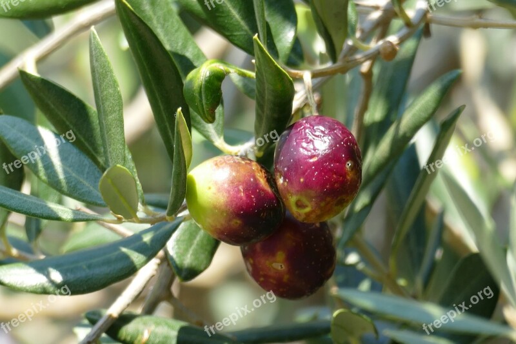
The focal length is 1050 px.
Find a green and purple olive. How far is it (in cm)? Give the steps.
Location: (234, 199)
Opposite edges: (189, 173), (278, 225)
Size in the image = sqrt((278 - 189)^2 + (225 - 173)^2) = 103 px
Actual size: about 2.1 cm
Distance from the camera = focal length * actual size / size in the image = 1050 * 2.1 / 103 = 21.4 cm
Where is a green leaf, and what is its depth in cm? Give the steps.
Location: (392, 151)
Opposite edges: (338, 246), (454, 71)
Size in the image = sqrt((454 - 338)^2 + (246 - 71)^2) = 210 px
Actual size: about 5.0 cm
Distance from the camera = focal length * actual size / size in the image = 1050 * 5.0 / 210 = 25.0 cm
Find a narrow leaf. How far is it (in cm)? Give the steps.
Location: (158, 331)
Opposite edges: (88, 321), (234, 341)
Size in the image = sqrt((234 - 88)^2 + (341 - 321)^2) = 147 px
Actual size: about 3.3 cm
Distance from the camera = focal length * actual size / size in the image = 1050 * 3.3 / 147 = 23.6 cm
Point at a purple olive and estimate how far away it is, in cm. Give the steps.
Location: (317, 168)
Opposite edges: (314, 222), (319, 115)
Size in the image = sqrt((319 - 314)^2 + (222 - 115)^2) = 107 px
Actual size: about 2.1 cm
Distance from the camera = focal length * actual size / size in the image = 1050 * 2.1 / 107 = 20.6 cm
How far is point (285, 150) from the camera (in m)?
0.207
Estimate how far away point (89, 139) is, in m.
0.230
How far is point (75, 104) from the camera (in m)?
0.229
